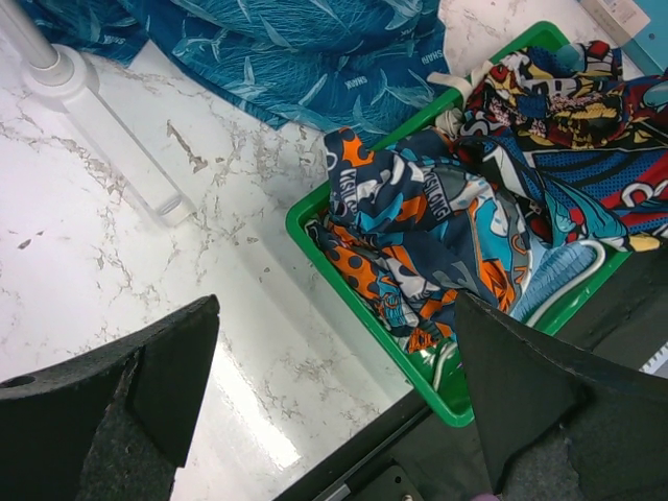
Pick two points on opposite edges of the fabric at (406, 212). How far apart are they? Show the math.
Physical span ≈ 17.0 cm
Endpoints: (338, 131), (476, 295)
Span in pixels = √((476 - 338)² + (295 - 131)²) = 214 px
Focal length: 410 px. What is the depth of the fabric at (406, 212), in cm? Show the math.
Depth = focal length × physical span / span in pixels = 410 × 17.0 / 214 = 32.6 cm
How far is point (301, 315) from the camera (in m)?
0.409
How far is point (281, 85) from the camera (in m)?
0.429
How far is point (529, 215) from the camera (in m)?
0.391
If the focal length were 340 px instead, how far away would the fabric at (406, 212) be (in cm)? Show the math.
Depth = focal length × physical span / span in pixels = 340 × 17.0 / 214 = 27.0 cm
